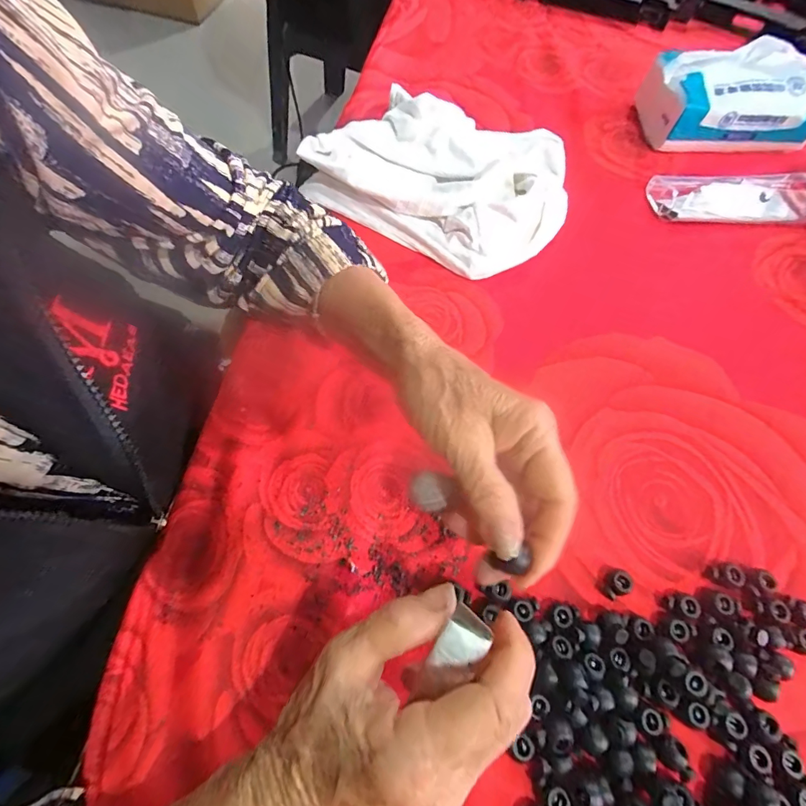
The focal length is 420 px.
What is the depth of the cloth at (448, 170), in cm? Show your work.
Edges: (302, 139), (565, 221)
True size ≈ 25.4 cm
Size in the image = √((565 - 302)² + (221 - 139)²) = 275 px
Distance from the camera = focal length × true size / size in the image = 420 × 25.4 / 275 = 38.8 cm
